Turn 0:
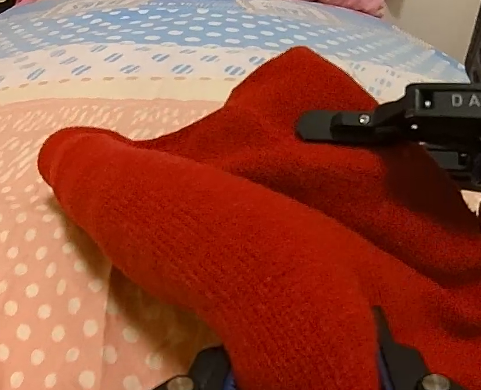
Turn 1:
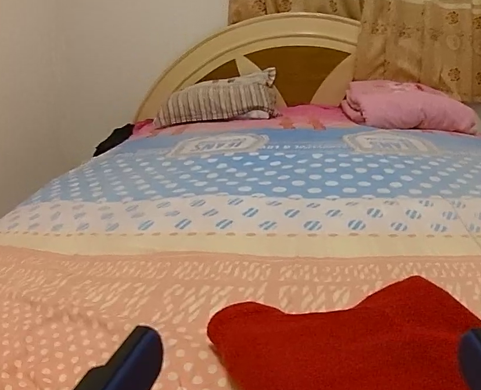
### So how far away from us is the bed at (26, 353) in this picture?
approx. 0.300 metres

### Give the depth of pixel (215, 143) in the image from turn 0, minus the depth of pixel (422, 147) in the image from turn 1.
-0.795 metres

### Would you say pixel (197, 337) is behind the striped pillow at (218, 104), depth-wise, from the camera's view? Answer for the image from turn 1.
nope

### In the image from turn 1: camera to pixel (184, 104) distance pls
approx. 1.614 metres

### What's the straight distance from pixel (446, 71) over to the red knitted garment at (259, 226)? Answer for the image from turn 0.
approx. 0.836 metres

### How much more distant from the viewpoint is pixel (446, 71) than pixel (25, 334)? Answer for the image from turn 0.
approx. 0.564 metres

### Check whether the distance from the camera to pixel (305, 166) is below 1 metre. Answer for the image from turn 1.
yep

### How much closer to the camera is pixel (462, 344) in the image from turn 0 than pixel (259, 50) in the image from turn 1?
1.637 metres

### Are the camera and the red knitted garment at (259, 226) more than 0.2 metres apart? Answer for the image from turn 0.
nope

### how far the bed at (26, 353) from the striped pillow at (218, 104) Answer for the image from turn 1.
approx. 1.443 metres

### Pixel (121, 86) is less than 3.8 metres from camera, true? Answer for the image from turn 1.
yep

